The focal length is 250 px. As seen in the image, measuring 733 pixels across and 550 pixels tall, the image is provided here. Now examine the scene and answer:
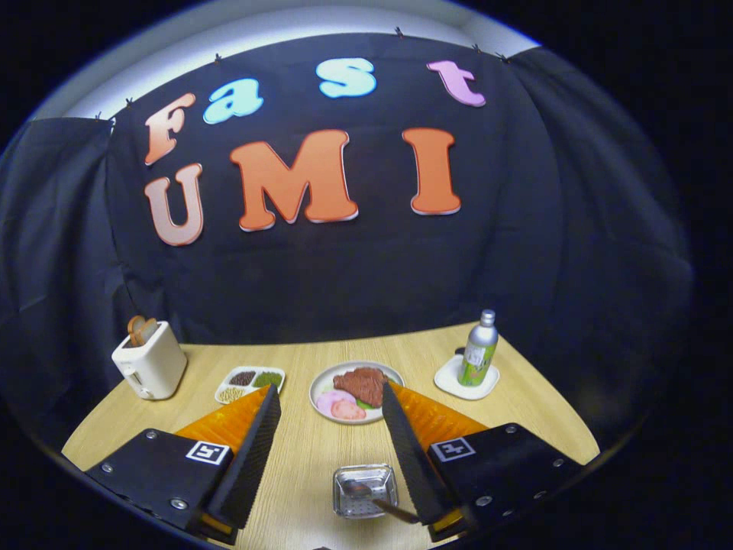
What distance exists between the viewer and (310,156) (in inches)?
25.24

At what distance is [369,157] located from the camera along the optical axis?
2.129 feet

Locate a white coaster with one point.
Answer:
(451,376)

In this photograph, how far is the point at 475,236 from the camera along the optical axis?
723 mm

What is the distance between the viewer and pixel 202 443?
56 millimetres

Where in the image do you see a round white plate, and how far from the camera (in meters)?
(315, 388), 0.494 meters

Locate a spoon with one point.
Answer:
[370, 498]

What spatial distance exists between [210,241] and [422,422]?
0.851 meters

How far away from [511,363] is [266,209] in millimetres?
846

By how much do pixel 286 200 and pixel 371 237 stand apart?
280 mm

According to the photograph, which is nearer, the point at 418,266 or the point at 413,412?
the point at 413,412

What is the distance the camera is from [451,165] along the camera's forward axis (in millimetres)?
661

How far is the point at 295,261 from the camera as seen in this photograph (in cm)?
73.7

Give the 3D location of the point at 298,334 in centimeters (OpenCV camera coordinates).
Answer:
(-22.8, 23.6, 81.4)

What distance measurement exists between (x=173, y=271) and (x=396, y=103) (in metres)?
1.042

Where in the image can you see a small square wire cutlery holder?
(346, 481)

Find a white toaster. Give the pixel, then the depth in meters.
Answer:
(150, 365), 0.386 meters

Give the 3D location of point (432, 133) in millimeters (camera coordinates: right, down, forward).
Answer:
(217, -489, 625)

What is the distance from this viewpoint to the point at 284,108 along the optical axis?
1.934 feet

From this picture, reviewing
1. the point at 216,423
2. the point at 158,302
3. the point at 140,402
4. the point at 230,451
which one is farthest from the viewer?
the point at 158,302

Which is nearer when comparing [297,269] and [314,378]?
[314,378]

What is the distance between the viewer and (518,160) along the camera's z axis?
0.643m
